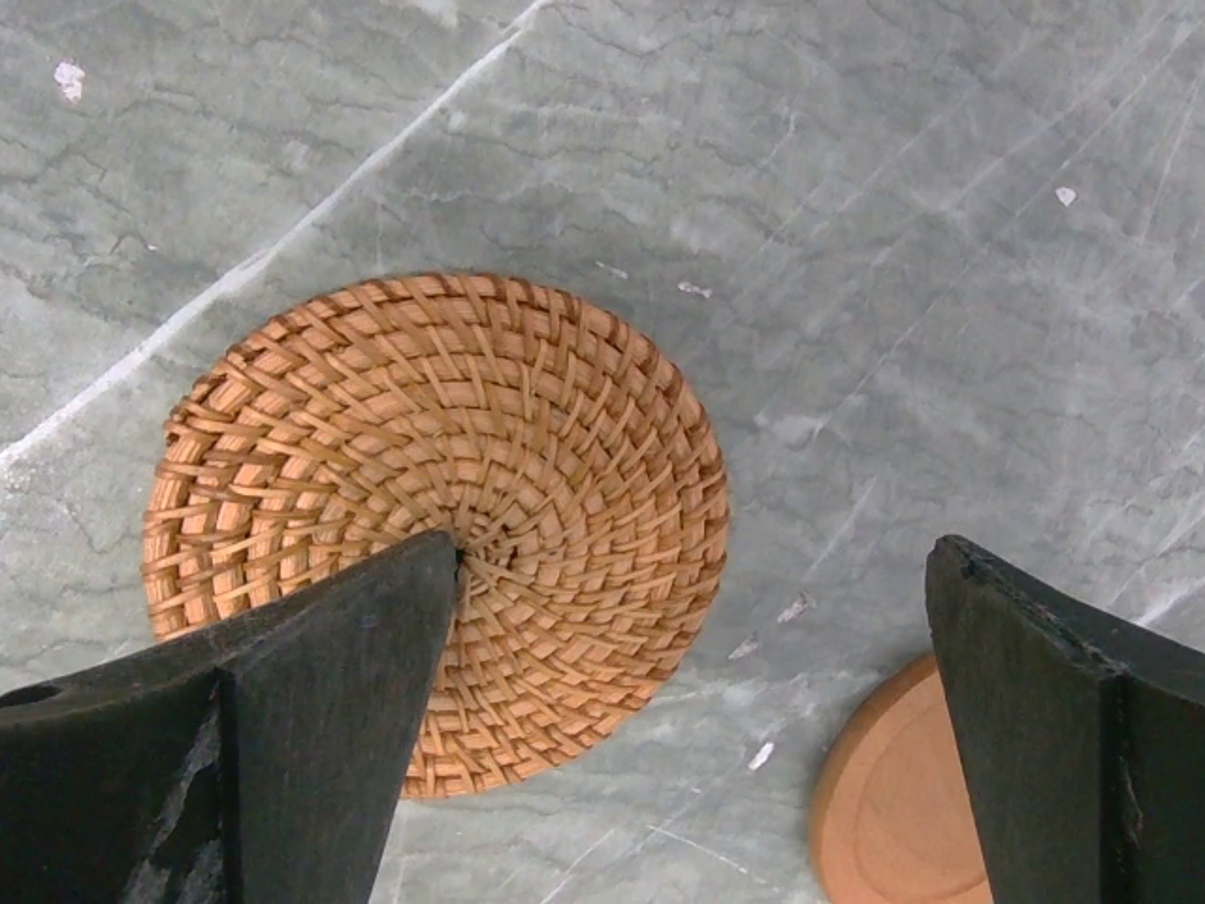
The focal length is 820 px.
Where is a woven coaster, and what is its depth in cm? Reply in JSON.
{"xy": [441, 403], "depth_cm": 14.4}
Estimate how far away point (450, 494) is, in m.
0.149
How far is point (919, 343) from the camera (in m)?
0.187
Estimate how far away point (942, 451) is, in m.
0.198
